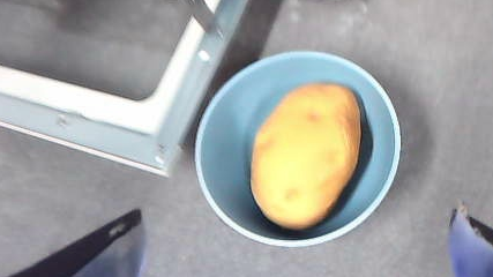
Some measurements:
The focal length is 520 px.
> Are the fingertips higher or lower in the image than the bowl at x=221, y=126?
In the image, the fingertips appear lower than the bowl at x=221, y=126.
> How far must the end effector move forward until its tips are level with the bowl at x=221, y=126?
About 19.3cm along the axis.
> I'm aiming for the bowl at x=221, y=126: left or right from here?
The answer is left.
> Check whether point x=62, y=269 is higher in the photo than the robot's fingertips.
No.
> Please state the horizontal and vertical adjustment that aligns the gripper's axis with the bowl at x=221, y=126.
It's 4.9cm left and 4.9cm down in the gripper's frame.
